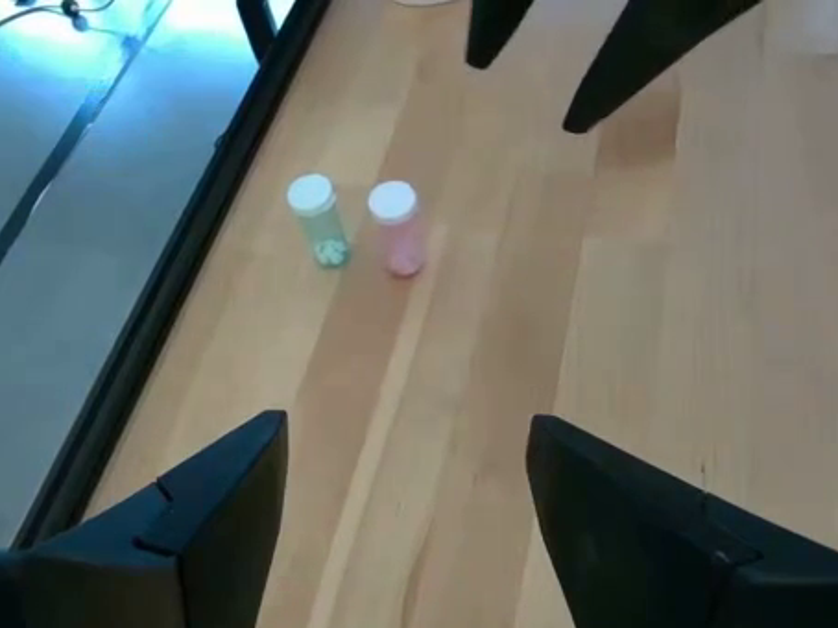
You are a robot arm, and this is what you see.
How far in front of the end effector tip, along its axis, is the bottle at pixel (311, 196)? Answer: about 9.9 in
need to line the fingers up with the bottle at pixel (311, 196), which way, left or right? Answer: left
